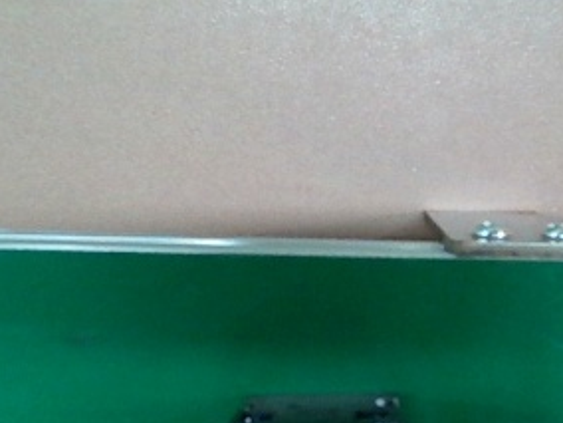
1. If I'm looking through this camera, how far away is point (407, 346)? Spell it out.
one hundred fifty-seven millimetres
2. Please report the distance between the lens and point (187, 84). Spell it out.
two hundred twenty-eight millimetres
3. Farther one, point (225, 316) or point (30, 159)?
point (30, 159)
4. Tell me how far into the scene point (522, 88) sits, measured from the camera. Spell it out.
two hundred fifteen millimetres
5. Tell me the distance from the camera to point (498, 366). Spell it out.
one hundred fifty-five millimetres
6. What's the camera's distance to point (264, 402)? Spell it out.
one hundred fifty-nine millimetres
